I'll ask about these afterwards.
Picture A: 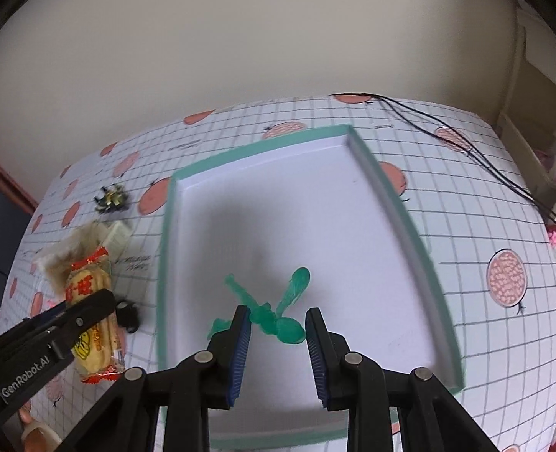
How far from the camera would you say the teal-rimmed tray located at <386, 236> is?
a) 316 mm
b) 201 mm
b) 201 mm
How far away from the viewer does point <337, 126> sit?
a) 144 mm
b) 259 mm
b) 259 mm
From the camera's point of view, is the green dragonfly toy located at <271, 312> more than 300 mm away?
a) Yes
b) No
b) No
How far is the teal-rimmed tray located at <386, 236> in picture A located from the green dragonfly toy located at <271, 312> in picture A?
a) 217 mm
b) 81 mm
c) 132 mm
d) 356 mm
c) 132 mm
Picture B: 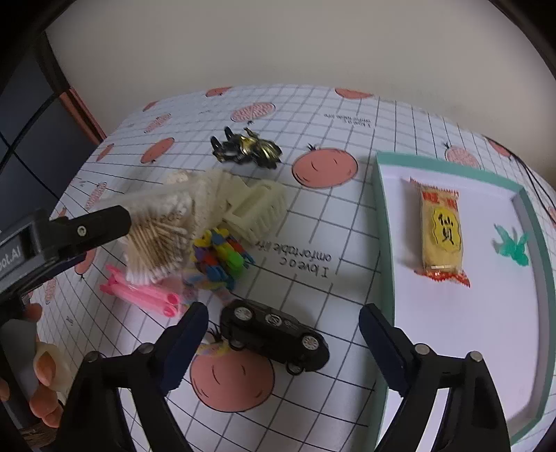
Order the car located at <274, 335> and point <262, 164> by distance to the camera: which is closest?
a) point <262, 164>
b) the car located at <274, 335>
b) the car located at <274, 335>
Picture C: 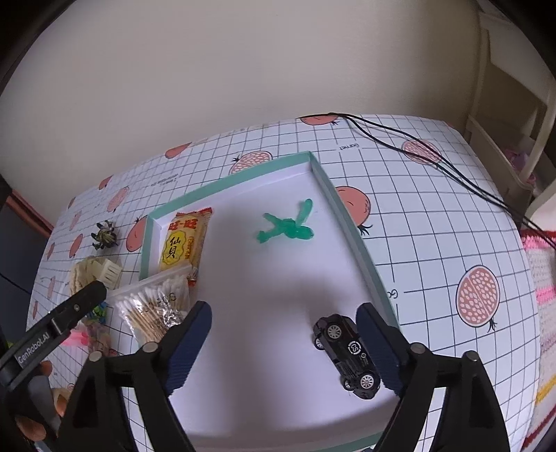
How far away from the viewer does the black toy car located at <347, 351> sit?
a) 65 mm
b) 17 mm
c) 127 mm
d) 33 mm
c) 127 mm
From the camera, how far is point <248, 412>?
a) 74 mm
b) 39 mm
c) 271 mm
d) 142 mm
d) 142 mm
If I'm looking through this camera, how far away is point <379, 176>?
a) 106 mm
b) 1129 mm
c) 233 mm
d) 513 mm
c) 233 mm
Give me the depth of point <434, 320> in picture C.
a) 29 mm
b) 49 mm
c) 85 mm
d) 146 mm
d) 146 mm
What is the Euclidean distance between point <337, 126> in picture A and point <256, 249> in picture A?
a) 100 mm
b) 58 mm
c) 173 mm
c) 173 mm
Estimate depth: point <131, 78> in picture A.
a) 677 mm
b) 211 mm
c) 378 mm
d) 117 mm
c) 378 mm
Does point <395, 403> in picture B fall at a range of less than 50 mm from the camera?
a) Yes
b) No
b) No
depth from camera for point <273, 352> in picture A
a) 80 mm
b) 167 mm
b) 167 mm
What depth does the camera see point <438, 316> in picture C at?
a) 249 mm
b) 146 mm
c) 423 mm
b) 146 mm
